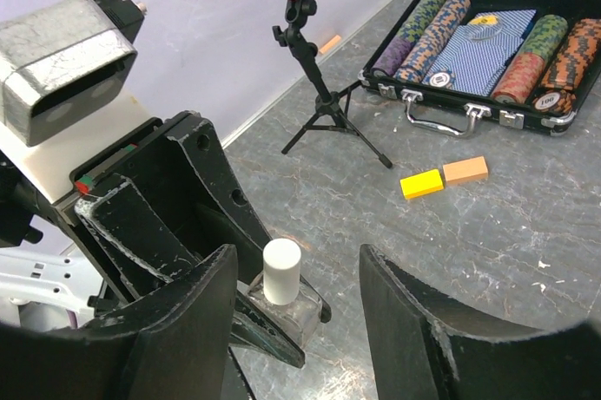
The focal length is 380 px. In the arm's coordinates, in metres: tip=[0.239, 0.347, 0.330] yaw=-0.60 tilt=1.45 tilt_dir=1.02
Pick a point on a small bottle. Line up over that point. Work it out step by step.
Small bottle: at (284, 298)
Going straight down, the gripper lands at: (300, 253)
Offset right in the picture ~ -0.019 m
Offset up in the picture ~ -0.008 m
Picture right, in the arm's axes = (cos(yaw), sin(yaw)) = (cos(-0.60), sin(-0.60)) = (0.825, -0.565)
Picture up, in the arm's axes = (-sin(yaw), cos(yaw)) = (0.565, 0.825)
Move = offset right * picture right + offset up * picture up = -0.019 * (0.825, -0.565) + (-0.008) * (0.565, 0.825) = (-0.020, 0.004) m
Target = tip + move = (0.239, 0.347) + (-0.020, 0.004) = (0.219, 0.351) m
Length of the move = sqrt((-0.020)**2 + 0.004**2) = 0.02040 m
Already lined up (within 0.02 m)? 0.02040 >= 0.02, so no
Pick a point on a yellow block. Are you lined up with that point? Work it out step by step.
Yellow block: at (422, 184)
Going straight down, the gripper lands at: (300, 253)
Offset right in the picture ~ 0.043 m
Offset up in the picture ~ 0.219 m
Picture right, in the arm's axes = (cos(yaw), sin(yaw)) = (cos(-0.60), sin(-0.60)) = (0.825, -0.565)
Picture up, in the arm's axes = (-sin(yaw), cos(yaw)) = (0.565, 0.825)
Move = offset right * picture right + offset up * picture up = 0.043 * (0.825, -0.565) + 0.219 * (0.565, 0.825) = (0.159, 0.156) m
Target = tip + move = (0.239, 0.347) + (0.159, 0.156) = (0.398, 0.503) m
Length of the move = sqrt(0.159**2 + 0.156**2) = 0.223 m
Lined up (within 0.02 m)? 0.223 >= 0.02, so no
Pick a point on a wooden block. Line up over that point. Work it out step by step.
Wooden block: at (464, 171)
Going straight down, the gripper lands at: (300, 253)
Offset right in the picture ~ 0.095 m
Offset up in the picture ~ 0.224 m
Picture right, in the arm's axes = (cos(yaw), sin(yaw)) = (cos(-0.60), sin(-0.60)) = (0.825, -0.565)
Picture up, in the arm's axes = (-sin(yaw), cos(yaw)) = (0.565, 0.825)
Move = offset right * picture right + offset up * picture up = 0.095 * (0.825, -0.565) + 0.224 * (0.565, 0.825) = (0.205, 0.131) m
Target = tip + move = (0.239, 0.347) + (0.205, 0.131) = (0.444, 0.478) m
Length of the move = sqrt(0.205**2 + 0.131**2) = 0.243 m
Already lined up (within 0.02 m)? 0.243 >= 0.02, so no
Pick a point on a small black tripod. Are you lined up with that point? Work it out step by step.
Small black tripod: at (302, 52)
Going straight down, the gripper lands at: (300, 253)
Offset right in the picture ~ -0.058 m
Offset up in the picture ~ 0.345 m
Picture right, in the arm's axes = (cos(yaw), sin(yaw)) = (cos(-0.60), sin(-0.60)) = (0.825, -0.565)
Picture up, in the arm's axes = (-sin(yaw), cos(yaw)) = (0.565, 0.825)
Move = offset right * picture right + offset up * picture up = -0.058 * (0.825, -0.565) + 0.345 * (0.565, 0.825) = (0.147, 0.317) m
Target = tip + move = (0.239, 0.347) + (0.147, 0.317) = (0.386, 0.664) m
Length of the move = sqrt(0.147**2 + 0.317**2) = 0.349 m
Lined up (within 0.02 m)? 0.349 >= 0.02, so no
